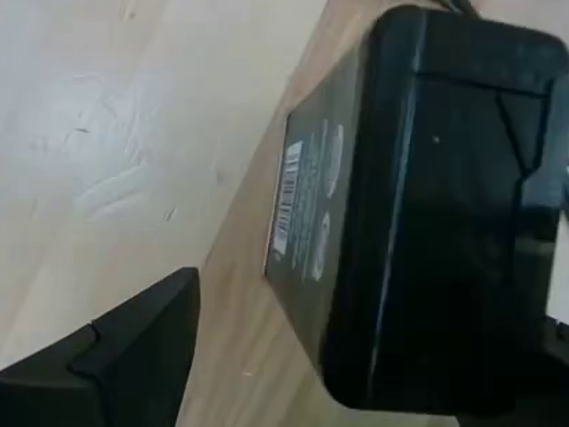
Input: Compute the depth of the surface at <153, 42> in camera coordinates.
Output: That's 13.4 centimetres.
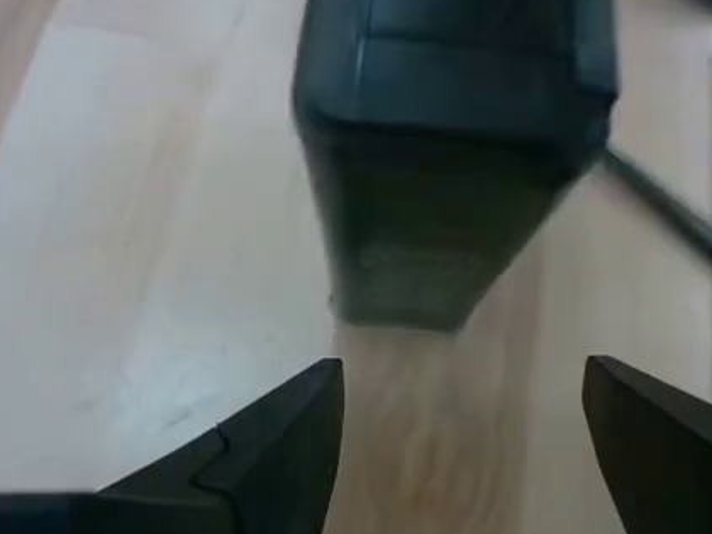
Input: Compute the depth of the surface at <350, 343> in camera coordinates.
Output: That's 12.6 centimetres.
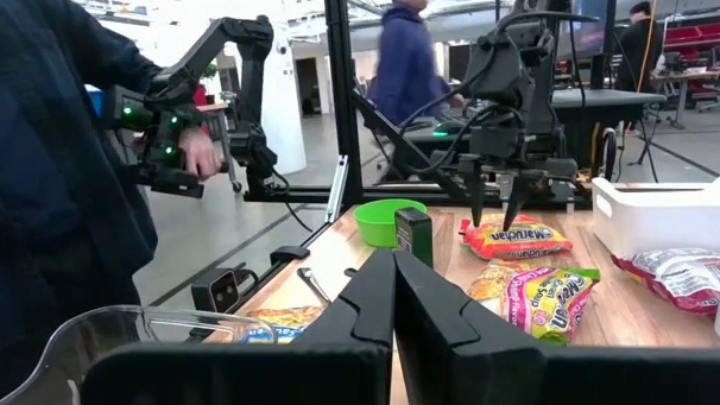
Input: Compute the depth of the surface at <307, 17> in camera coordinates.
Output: That's 426.6 centimetres.
